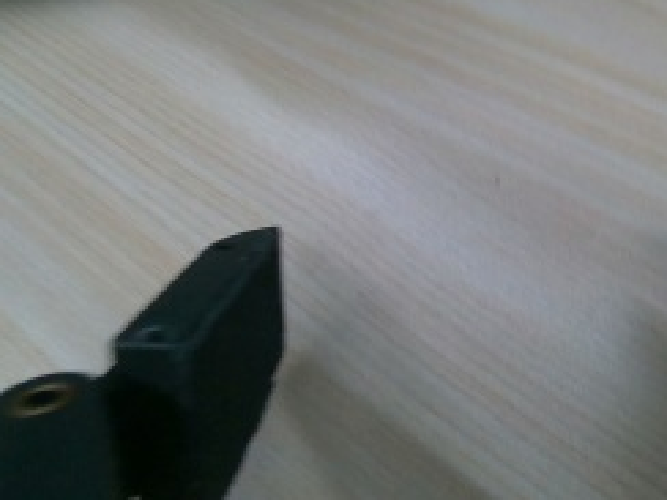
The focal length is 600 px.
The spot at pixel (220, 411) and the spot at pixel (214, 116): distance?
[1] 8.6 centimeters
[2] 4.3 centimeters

1

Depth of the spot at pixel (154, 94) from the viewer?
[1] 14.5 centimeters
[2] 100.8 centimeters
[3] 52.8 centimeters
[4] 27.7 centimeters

1

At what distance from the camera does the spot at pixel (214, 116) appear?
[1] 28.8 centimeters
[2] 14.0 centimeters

2

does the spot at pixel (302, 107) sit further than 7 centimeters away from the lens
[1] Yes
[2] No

1

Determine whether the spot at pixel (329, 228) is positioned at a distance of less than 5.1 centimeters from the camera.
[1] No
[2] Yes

1

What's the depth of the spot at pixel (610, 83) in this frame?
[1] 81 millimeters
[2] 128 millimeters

2

